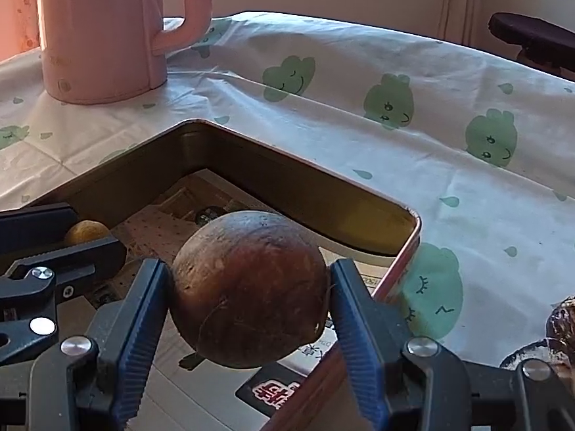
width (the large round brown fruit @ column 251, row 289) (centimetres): 4.6
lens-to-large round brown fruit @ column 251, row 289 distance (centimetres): 10.0
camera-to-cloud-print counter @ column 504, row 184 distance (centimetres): 25.2
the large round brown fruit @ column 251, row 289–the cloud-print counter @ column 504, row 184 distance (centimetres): 24.2
